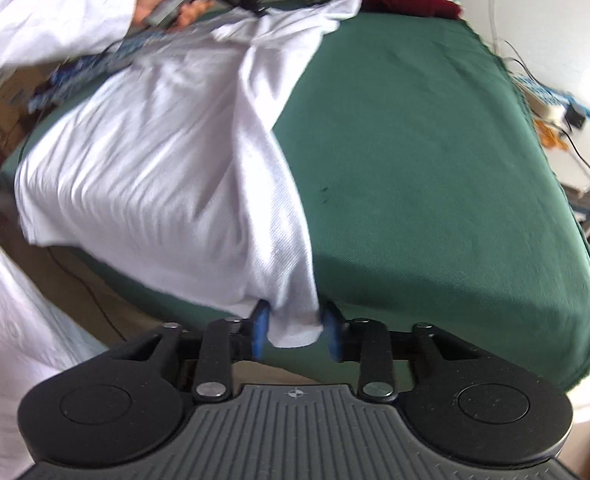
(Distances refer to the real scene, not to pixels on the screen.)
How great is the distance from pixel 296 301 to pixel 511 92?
0.296 metres

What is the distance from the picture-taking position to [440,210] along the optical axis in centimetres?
13.2

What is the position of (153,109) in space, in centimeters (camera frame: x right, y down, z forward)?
(-13.5, -12.4, 22.6)

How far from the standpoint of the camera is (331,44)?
0.975 ft

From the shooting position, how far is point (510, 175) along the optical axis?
0.459ft

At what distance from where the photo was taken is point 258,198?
12.9 centimetres

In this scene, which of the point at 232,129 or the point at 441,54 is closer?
the point at 232,129

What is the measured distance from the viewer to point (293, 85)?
216mm

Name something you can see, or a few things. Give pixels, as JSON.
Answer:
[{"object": "white sleeve", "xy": [47, 18]}]

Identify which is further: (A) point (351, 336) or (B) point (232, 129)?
(B) point (232, 129)

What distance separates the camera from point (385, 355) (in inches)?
2.74

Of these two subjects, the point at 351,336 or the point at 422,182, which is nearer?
the point at 351,336

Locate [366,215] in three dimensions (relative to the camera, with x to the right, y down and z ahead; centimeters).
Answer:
(3.5, -1.2, 13.7)

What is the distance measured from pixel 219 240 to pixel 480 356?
0.398 feet

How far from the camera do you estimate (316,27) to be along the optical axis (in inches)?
12.00

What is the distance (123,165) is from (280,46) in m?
0.212

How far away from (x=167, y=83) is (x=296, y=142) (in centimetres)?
20.3

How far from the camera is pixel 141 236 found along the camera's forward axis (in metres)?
0.158
